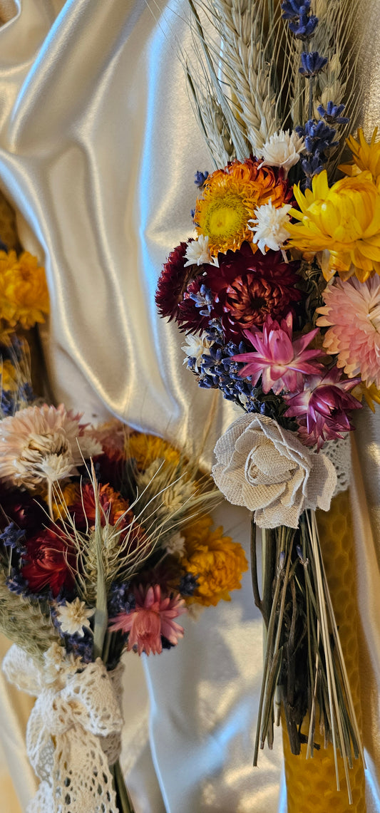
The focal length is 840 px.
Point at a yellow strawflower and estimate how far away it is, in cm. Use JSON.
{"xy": [212, 562], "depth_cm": 37.3}
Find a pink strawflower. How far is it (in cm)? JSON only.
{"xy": [279, 357], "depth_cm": 28.0}
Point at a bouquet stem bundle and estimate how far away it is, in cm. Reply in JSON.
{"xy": [303, 648], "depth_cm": 33.0}
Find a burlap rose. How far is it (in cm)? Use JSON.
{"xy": [271, 472], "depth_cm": 29.8}
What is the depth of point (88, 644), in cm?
34.0
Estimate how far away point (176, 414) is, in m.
0.424
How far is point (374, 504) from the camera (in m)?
0.392
